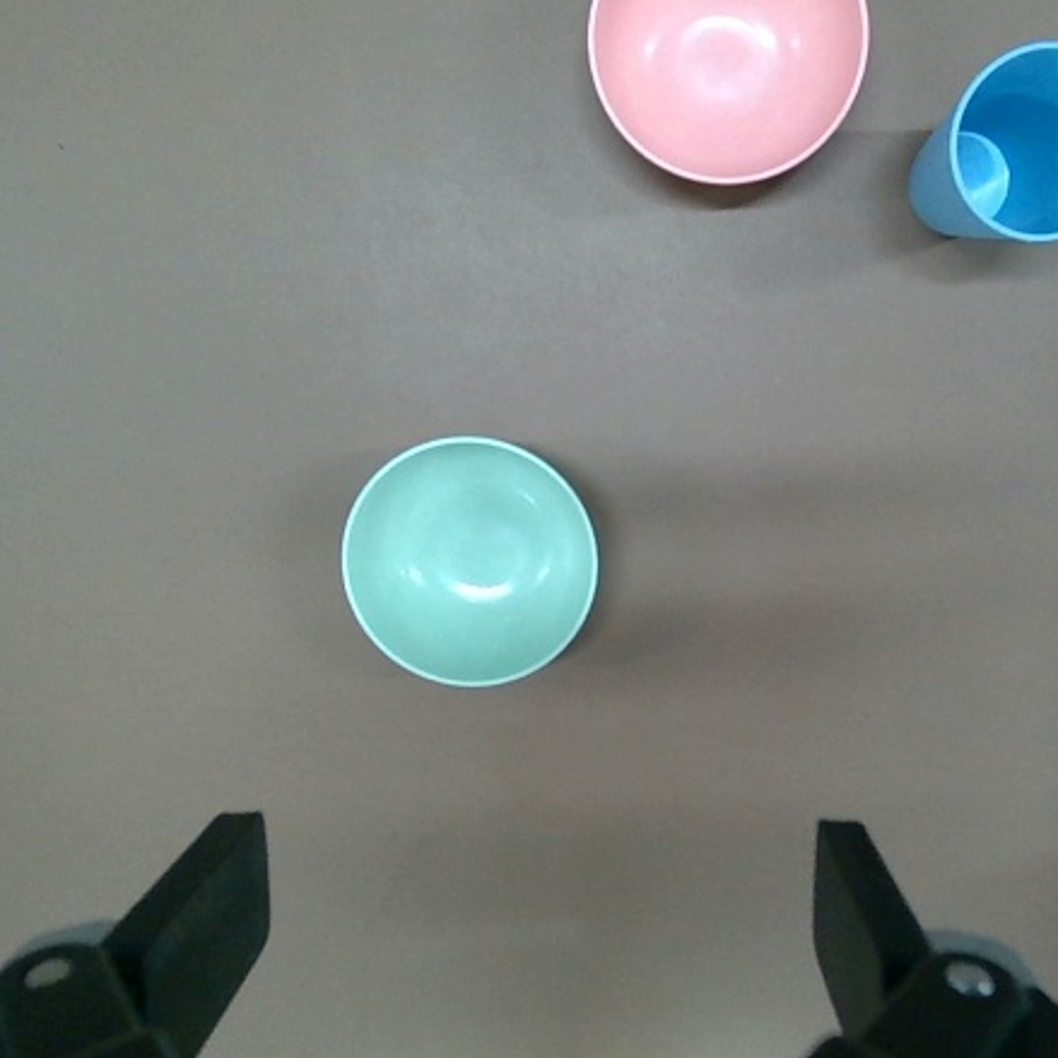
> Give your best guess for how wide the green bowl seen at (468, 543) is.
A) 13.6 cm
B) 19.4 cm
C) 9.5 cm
A
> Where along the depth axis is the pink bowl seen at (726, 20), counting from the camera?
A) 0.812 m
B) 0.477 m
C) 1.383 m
B
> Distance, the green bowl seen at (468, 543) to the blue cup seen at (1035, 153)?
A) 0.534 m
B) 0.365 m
B
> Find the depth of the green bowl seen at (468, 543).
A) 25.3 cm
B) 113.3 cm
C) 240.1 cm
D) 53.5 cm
D
